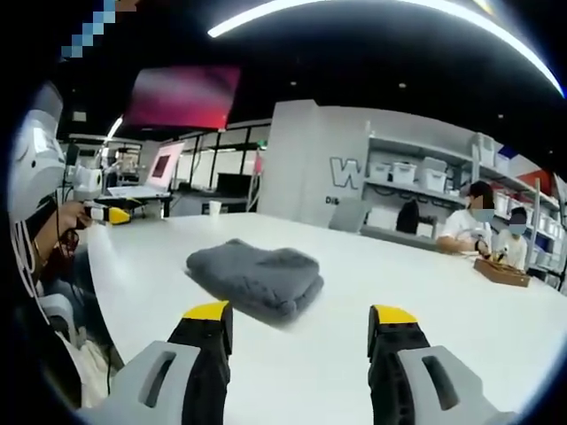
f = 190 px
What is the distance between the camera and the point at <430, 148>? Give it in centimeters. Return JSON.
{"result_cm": 177.6}
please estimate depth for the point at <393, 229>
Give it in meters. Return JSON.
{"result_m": 2.305}
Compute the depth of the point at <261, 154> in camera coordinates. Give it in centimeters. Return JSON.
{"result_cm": 330.0}
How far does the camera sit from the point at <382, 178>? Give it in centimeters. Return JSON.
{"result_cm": 221.4}
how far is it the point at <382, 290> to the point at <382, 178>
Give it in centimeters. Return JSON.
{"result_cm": 216.7}
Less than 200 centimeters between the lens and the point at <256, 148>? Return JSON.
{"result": false}
